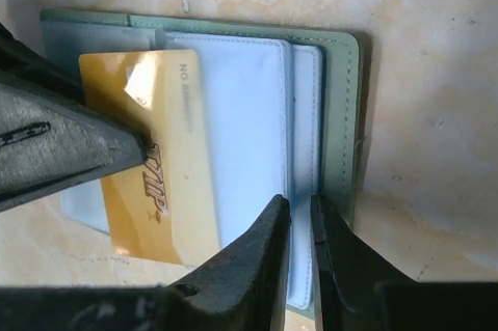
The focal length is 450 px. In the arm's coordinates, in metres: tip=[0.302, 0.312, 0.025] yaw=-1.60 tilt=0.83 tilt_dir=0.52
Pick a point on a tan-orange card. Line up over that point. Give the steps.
Tan-orange card: at (142, 88)
Going straight down, the gripper lands at: (315, 195)
Error right in the image ≈ -0.063 m
Error up in the image ≈ 0.036 m
Image right, in the arm's axes = (cos(yaw), sin(yaw)) = (cos(-1.60), sin(-1.60)) = (-0.029, -1.000)
Image up, in the arm's axes = (-sin(yaw), cos(yaw)) = (1.000, -0.029)
Move = error right × image right + error up × image up = -0.063 × (-0.029, -1.000) + 0.036 × (1.000, -0.029) = (0.038, 0.062) m
Target = tip + move = (0.302, 0.312) + (0.038, 0.062) = (0.340, 0.374) m
Length of the move = √(0.038² + 0.062²) = 0.073 m
Lined up before moving (within 0.02 m)? 0.073 ≥ 0.02, so no
